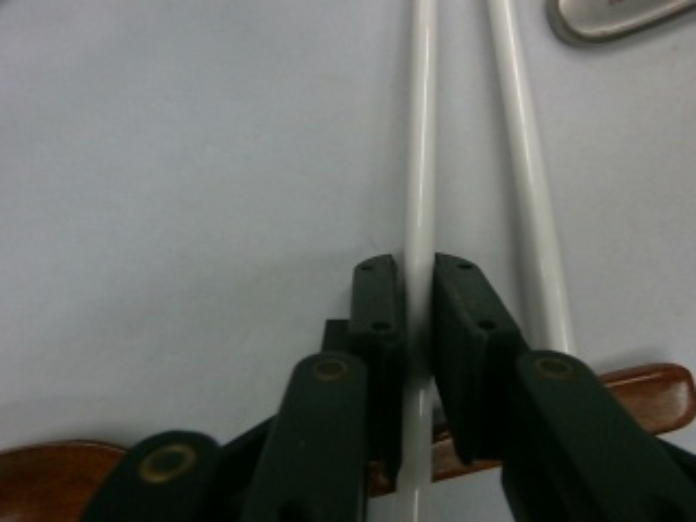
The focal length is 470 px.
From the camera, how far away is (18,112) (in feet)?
0.342

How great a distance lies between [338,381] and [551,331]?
70 millimetres

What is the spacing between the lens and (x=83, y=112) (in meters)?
0.105

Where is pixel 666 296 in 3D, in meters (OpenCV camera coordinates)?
(0.080, 0.009, 0.114)

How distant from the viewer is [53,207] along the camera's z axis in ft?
0.345

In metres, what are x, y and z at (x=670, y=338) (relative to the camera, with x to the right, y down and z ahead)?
(0.082, 0.020, 0.114)

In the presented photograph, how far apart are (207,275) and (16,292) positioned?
40 millimetres

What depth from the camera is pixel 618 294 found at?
0.113m

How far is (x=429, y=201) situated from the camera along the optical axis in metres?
0.110

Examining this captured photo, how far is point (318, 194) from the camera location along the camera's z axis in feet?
0.356

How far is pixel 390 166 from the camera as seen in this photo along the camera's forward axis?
109 millimetres

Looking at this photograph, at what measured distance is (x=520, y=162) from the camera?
0.110 metres

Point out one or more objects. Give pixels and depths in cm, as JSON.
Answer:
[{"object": "brown wooden spoon", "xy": [664, 394], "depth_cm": 10.8}]

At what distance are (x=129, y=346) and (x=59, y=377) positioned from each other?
16 mm

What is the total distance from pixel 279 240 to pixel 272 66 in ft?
0.129
